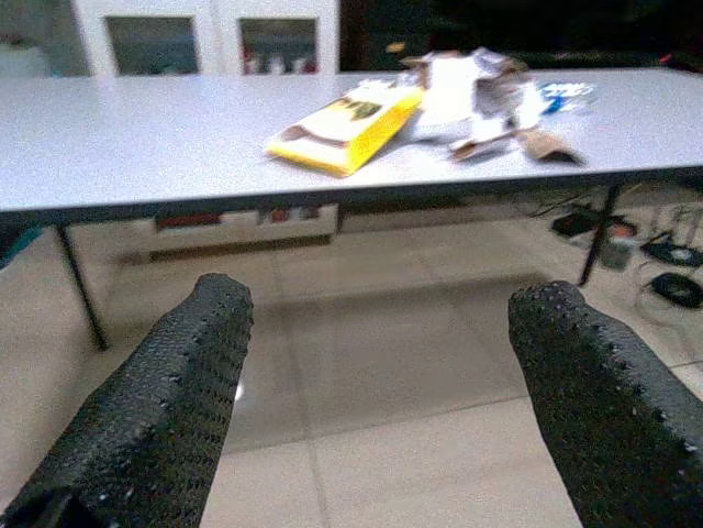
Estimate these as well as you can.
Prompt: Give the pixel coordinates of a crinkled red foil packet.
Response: No crinkled red foil packet visible.

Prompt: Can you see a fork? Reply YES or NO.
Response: NO.

Prompt: From this vantage point, how far off is the yellow packet? Round it.
Response: Around 51 centimetres.

Prompt: The surface at [558, 288] is it farther from camera than the surface at [472, 156]? Reply YES or NO.
Response: NO.

